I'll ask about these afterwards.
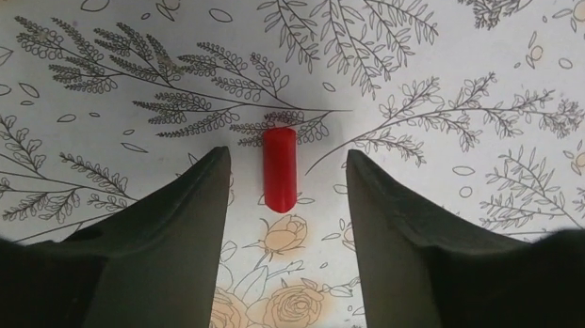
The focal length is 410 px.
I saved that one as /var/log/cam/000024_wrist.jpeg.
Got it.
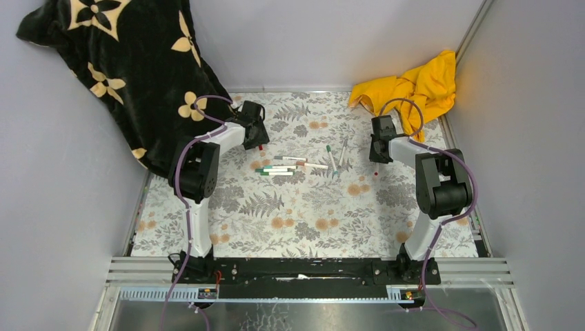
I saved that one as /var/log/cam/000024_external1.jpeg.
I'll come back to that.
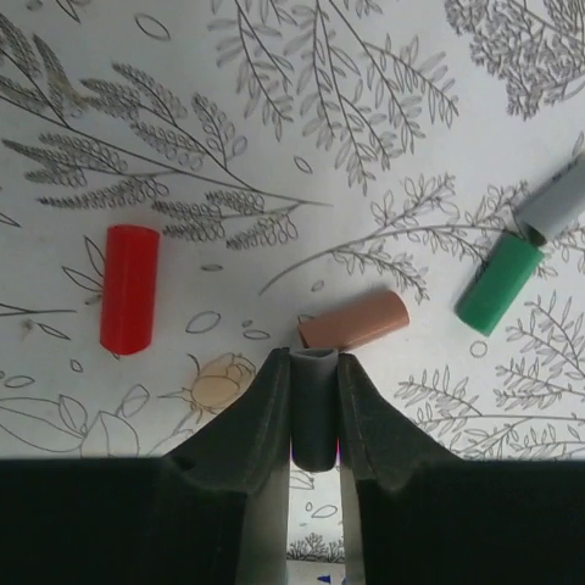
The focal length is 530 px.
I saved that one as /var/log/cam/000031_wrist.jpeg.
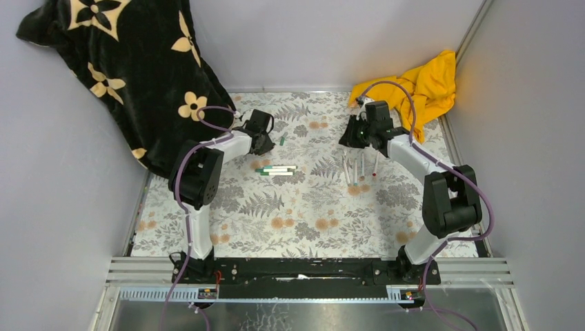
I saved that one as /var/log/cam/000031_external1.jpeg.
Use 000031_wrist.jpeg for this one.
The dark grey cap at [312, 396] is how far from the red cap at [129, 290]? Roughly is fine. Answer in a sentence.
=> In the real scene, the red cap at [129, 290] and the dark grey cap at [312, 396] are separated by 0.05 meters, point to point.
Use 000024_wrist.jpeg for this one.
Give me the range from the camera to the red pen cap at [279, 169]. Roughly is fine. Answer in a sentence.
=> From where the picture was taken, the red pen cap at [279, 169] is about 0.15 meters away.
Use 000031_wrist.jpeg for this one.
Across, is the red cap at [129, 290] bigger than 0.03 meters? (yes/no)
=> No
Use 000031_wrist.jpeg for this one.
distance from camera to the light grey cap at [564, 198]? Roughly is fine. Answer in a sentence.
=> The image puts the light grey cap at [564, 198] at a depth of 0.16 meters.
